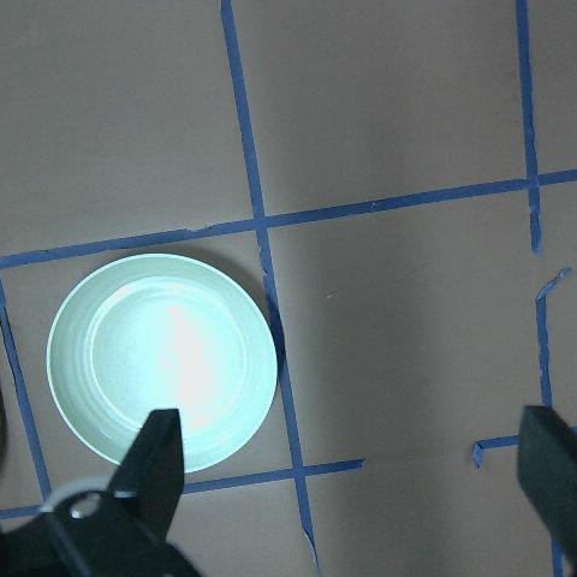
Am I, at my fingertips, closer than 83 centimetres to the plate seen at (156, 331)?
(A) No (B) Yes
B
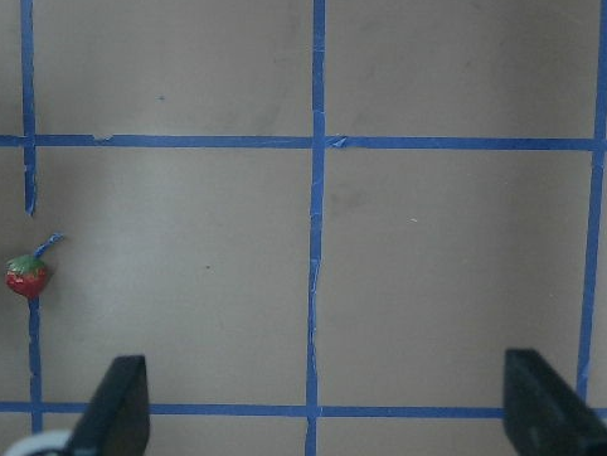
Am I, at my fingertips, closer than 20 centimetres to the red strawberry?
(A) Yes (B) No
B
